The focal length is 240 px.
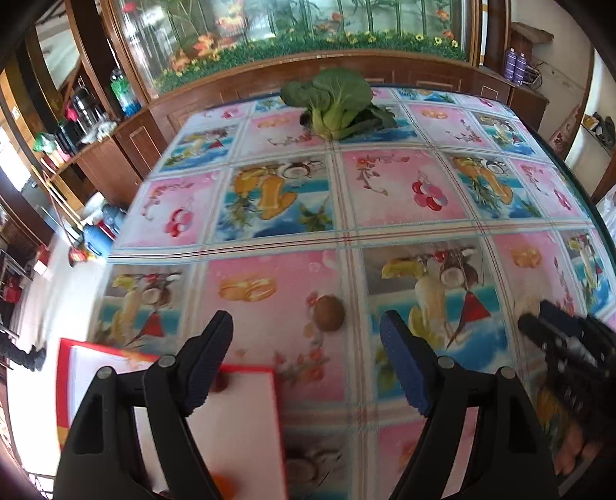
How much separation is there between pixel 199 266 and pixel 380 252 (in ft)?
0.561

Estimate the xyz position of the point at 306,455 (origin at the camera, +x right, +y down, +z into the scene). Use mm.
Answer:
(1, 141, 120)

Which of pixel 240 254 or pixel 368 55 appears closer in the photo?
pixel 240 254

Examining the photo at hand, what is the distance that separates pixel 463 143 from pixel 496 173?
75 millimetres

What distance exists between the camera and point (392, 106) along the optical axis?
1.117 feet

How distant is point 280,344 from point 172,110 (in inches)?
51.16

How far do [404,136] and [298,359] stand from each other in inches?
12.44

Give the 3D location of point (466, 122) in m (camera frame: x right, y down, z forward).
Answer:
(0.295, -0.240, 0.309)

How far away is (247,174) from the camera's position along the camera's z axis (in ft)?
0.929

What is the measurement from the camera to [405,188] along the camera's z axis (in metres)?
0.235

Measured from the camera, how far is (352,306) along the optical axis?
17.8 centimetres

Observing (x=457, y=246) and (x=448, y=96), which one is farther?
(x=448, y=96)

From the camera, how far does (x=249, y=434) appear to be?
0.129m

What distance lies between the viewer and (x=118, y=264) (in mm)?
225

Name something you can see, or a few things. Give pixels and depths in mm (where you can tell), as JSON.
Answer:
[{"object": "glossy fruit-print cloth", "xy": [385, 192], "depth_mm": 236}, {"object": "small brown round fruit", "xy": [328, 314], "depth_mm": 161}, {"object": "red box", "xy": [270, 392]}]

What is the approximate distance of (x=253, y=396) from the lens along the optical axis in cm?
14.5

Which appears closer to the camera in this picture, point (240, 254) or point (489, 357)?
point (489, 357)

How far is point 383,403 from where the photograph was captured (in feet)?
0.443
